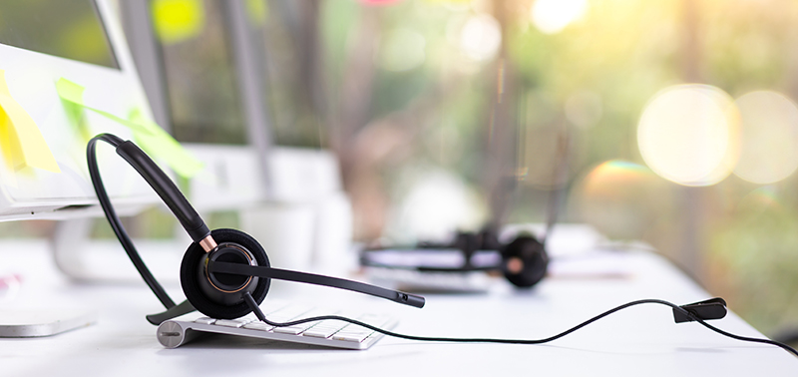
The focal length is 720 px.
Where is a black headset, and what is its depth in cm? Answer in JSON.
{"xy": [209, 253], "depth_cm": 43.3}
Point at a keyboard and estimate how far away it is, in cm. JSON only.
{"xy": [283, 334], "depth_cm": 43.9}
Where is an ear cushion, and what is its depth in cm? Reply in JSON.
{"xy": [194, 276], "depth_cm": 44.1}
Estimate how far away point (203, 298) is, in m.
0.441
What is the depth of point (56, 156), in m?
0.483
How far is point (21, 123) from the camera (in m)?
0.457
